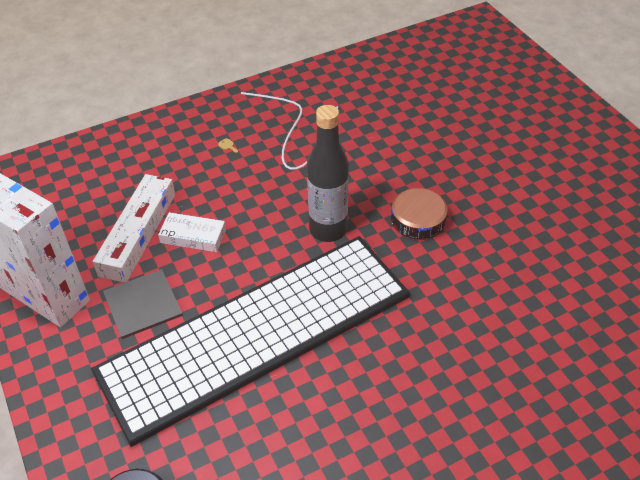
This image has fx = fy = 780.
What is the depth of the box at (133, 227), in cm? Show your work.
Real span ≈ 5.7 cm
Opposite edges: (118, 218), (151, 237)
Span in pixels = √((151 - 118)² + (237 - 218)²) = 38 px
Distance = focal length · real span / span in pixels = 780 · 5.7 / 38 = 117.0 cm
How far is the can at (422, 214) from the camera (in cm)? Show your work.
Real span ≈ 8.3 cm
Opposite edges: (391, 214), (446, 214)
Span in pixels = 446 - 391 = 55 px
Distance = focal length · real span / span in pixels = 780 · 8.3 / 55 = 117.7 cm
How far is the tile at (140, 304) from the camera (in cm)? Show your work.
Real span ≈ 8.9 cm
Opposite edges: (112, 315), (172, 292)
Span in pixels = √((172 - 112)² + (315 - 292)²) = 64 px
Distance = focal length · real span / span in pixels = 780 · 8.9 / 64 = 108.5 cm
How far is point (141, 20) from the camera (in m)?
3.049
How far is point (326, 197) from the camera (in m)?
1.131
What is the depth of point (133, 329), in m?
1.094
